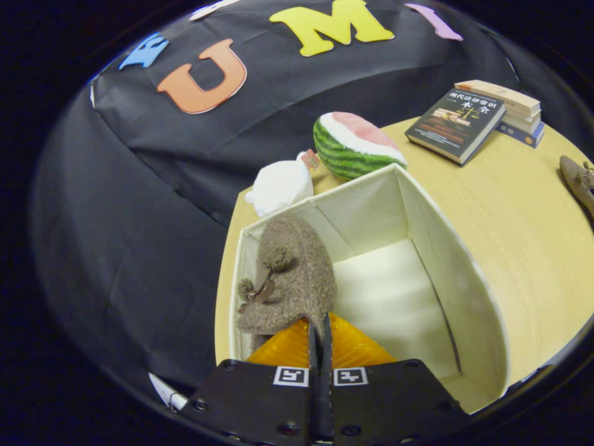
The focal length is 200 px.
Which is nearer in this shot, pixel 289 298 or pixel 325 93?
pixel 289 298

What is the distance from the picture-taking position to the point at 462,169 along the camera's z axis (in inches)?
11.44

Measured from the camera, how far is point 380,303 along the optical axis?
0.228 meters

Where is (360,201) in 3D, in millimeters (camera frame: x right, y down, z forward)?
(68, -27, 206)

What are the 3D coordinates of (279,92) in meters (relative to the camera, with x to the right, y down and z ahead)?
(-0.080, -0.486, 0.515)

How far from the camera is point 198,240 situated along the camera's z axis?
31.83 inches

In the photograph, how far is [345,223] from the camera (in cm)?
23.6

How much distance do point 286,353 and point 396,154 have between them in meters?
0.354

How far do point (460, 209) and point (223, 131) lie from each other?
2.431 feet

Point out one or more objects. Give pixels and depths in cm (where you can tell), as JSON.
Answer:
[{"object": "white plush toy", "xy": [280, 186], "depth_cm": 39.2}, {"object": "watermelon-slice toy", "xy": [353, 145], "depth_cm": 31.7}, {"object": "open white storage box", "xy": [459, 272]}, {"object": "dark book", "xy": [458, 123], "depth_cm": 28.0}, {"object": "brown felt shoe", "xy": [292, 272]}]

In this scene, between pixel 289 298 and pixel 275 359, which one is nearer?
pixel 275 359

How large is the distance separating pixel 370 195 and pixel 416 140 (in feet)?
1.089

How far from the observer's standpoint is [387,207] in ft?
0.700

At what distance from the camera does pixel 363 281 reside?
0.266m

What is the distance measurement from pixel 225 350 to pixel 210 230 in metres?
0.664

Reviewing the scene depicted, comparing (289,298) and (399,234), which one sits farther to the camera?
(399,234)

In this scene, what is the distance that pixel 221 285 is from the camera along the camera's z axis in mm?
448

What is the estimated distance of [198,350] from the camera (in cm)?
63.2
